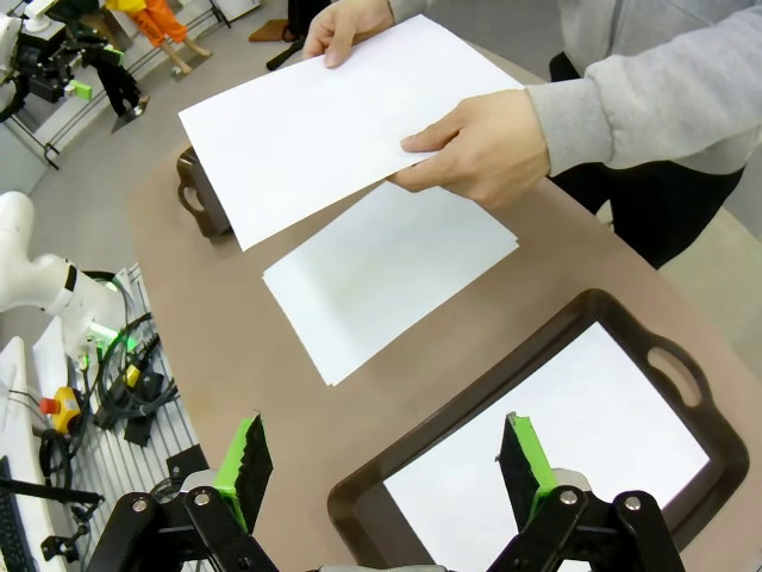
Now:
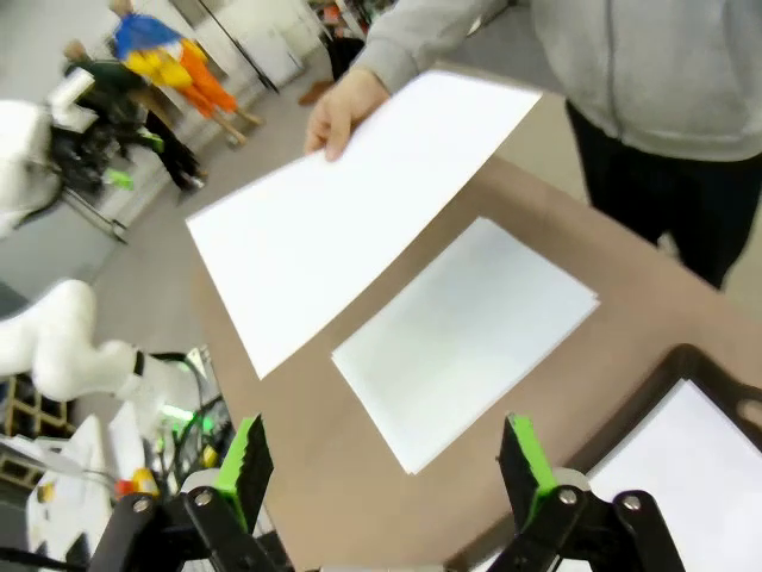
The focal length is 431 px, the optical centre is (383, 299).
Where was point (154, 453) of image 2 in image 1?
[78, 372]
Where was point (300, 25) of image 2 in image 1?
out of view
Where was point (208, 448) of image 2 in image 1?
[132, 367]
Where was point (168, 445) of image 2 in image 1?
[92, 363]
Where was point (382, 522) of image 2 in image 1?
[302, 433]
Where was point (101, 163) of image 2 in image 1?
[64, 72]
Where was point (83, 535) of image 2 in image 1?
[5, 459]
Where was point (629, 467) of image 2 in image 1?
[536, 395]
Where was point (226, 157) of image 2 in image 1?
[169, 87]
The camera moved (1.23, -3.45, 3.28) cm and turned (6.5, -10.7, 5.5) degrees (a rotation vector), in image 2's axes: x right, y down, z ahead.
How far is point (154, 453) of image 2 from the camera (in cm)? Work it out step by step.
Same point in image 1: (78, 372)
Lens distortion: too large to triangulate
Depth: about 87.6 cm
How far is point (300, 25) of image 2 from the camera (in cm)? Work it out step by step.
Same point in image 1: out of view, so can't triangulate
Depth: about 351.7 cm
